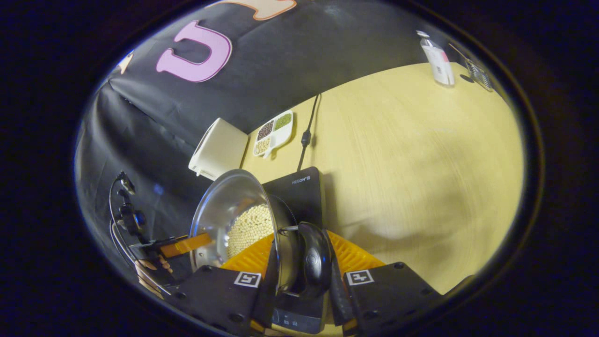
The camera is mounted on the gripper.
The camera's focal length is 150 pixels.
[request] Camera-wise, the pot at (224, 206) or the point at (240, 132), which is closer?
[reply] the pot at (224, 206)
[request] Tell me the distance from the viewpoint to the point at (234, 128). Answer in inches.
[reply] 19.0 in
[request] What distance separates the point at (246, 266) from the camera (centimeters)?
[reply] 7.6 cm
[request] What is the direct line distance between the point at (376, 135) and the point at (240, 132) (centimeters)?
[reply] 45.3 cm
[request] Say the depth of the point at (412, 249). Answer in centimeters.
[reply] 10.9 cm
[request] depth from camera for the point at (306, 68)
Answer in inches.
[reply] 12.4 in
